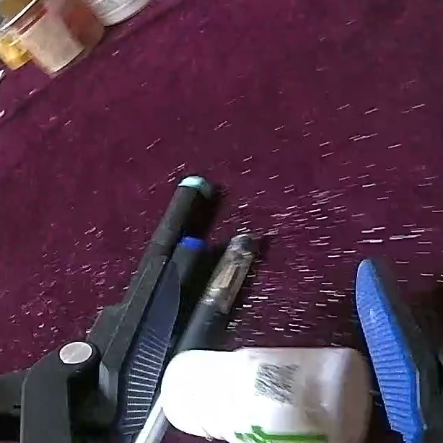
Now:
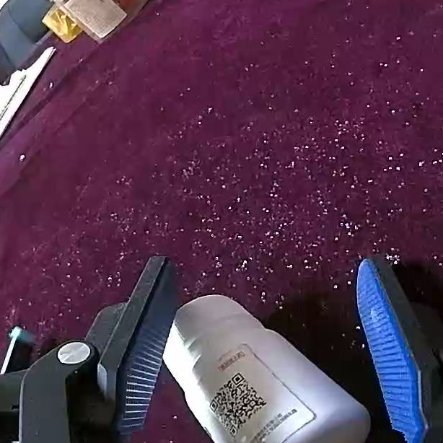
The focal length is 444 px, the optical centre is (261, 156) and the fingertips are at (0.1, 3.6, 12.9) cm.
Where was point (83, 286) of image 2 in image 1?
[60, 337]
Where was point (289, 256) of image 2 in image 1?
[276, 320]
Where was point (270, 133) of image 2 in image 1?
[247, 198]
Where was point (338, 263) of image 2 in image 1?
[323, 324]
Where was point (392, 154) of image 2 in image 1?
[368, 228]
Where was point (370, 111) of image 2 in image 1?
[345, 184]
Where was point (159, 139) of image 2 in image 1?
[128, 190]
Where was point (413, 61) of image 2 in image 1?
[383, 134]
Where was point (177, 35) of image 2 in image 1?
[139, 80]
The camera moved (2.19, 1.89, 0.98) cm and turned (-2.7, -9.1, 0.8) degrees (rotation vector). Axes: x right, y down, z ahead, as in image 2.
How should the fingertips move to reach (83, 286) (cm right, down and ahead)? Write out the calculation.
Match in image 1: (60, 337)
Lens distortion: too large to triangulate
Depth ≈ 21.5 cm
Right of the camera ≈ -9.5 cm
Down from the camera ≈ 6.9 cm
Offset = (right, down, depth) - fingertips = (-9.5, 6.9, 21.5) - (0.1, 3.6, 12.9) = (-9.6, 3.3, 8.6) cm
Between the fingers? no
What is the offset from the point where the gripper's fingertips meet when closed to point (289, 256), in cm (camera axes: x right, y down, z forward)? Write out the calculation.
Match in image 1: (276, 320)
Lens distortion: small
Corrected for the turn = (276, 320) rotated by (2.7, 9.1, -0.8) degrees = (349, 299)
Parallax in x = 349 - 289 = 60 px
Pixels from centre = 349 - 261 = 88 px
Depth = (focal length × move right - pixels from centre × move ahead) / parallax = (444 × 2.19 - 88 × 0.98) / 60 = (972.36 - 86.24) / 60 = 886.12 / 60 = 14.8 cm
Right of the camera = (x - centre x) × depth / focal length = (289 - 261) × 14.8 / 444 = 0.9 cm
Down from the camera = (y - centre y) × depth / focal length = (256 - 156) × 14.8 / 444 = 3.3 cm
Offset = (right, down, depth) - fingertips = (0.9, 3.3, 14.8) - (0.1, 3.6, 12.9) = (0.8, -0.3, 1.9) cm
Between the fingers? no
